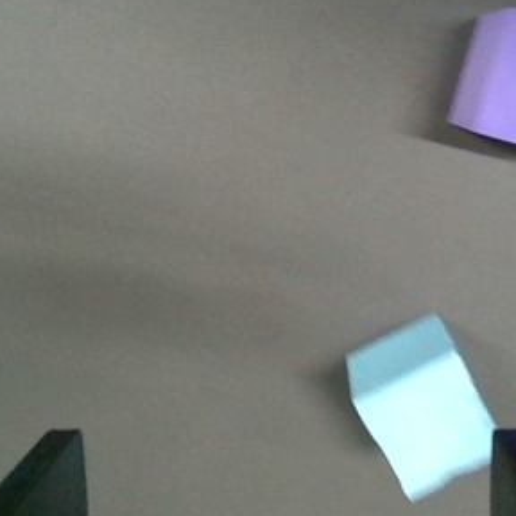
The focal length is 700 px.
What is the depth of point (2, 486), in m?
0.126
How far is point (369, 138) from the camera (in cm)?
38.9
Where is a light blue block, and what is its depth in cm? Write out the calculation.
Location: (416, 398)
Endpoints: (385, 336), (455, 475)
Size in pixels = √((455 − 385)² + (475 − 336)²) = 156 px
True size ≈ 8.4 cm
Distance = focal length × true size ÷ size in pixels = 700 × 8.4 ÷ 156 = 37.7 cm
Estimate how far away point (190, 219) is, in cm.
39.6
